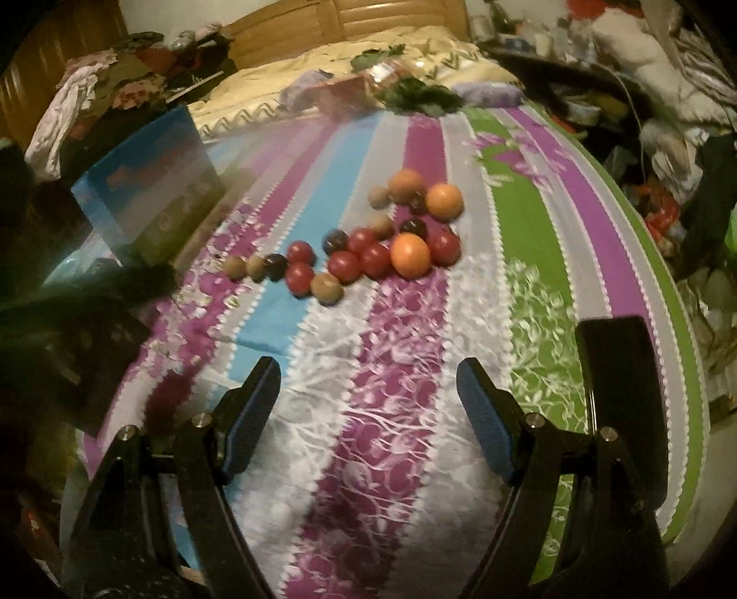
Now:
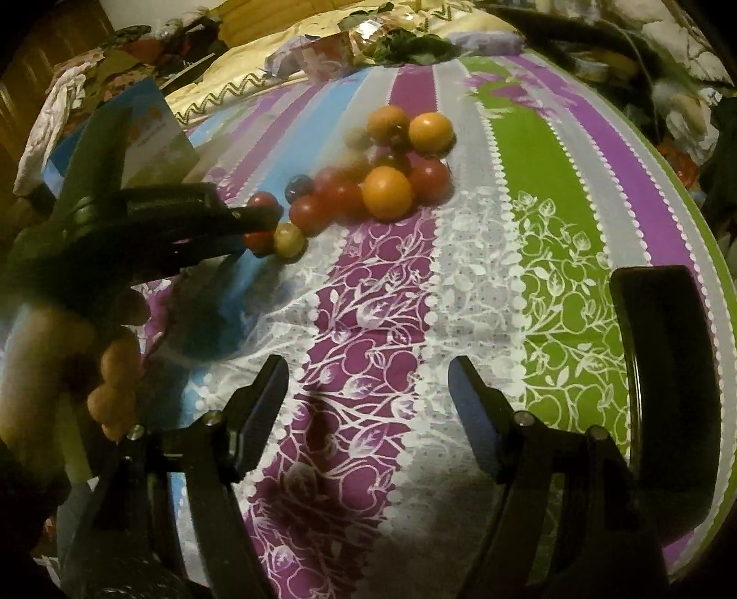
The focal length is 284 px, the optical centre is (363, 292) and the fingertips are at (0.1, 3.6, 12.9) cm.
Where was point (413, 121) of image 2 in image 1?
[430, 190]
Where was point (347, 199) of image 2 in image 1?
[378, 258]
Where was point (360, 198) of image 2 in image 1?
[388, 257]
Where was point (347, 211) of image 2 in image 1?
[376, 267]
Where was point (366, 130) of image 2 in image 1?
[386, 189]
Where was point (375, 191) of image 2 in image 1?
[402, 255]
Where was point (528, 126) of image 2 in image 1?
[524, 197]
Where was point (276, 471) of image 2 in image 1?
[333, 469]
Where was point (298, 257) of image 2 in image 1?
[336, 302]
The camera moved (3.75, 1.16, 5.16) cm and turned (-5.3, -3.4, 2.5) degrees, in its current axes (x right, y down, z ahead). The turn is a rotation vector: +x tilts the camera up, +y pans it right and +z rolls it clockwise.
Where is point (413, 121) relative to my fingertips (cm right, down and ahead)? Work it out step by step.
Match in image 1: (430, 190)
Lens distortion: too large to triangulate
Estimated depth: about 20.1 cm
Right of the camera: about 4.1 cm
Down from the camera: about -14.1 cm
From the fingertips = (right, down, depth) - fingertips = (4.1, -14.1, 20.1) - (0.1, 3.6, 12.9) = (4.0, -17.7, 7.2) cm
Would closing now pinch that exact spot? no
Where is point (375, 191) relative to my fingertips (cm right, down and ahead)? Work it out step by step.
Match in image 1: (402, 255)
Lens distortion: small
Without the rotation = (402, 255) rotated by (5.3, 3.4, -2.5) degrees = (418, 225)
Shift in x = 418 - 375 = 43 px
Pixels from centre = 418 - 363 = 55 px
Depth = (focal length * move right - pixels from centre * move ahead) / shift = (284 * 3.75 - 55 * 5.16) / 43 = (1065 - 283.8) / 43 = 781.2 / 43 = 18.2 cm
Right of the camera: about 0.8 cm
Down from the camera: about -6.8 cm
From the fingertips = (right, down, depth) - fingertips = (0.8, -6.8, 18.2) - (0.1, 3.6, 12.9) = (0.7, -10.4, 5.3) cm
Would closing now pinch that exact spot? no
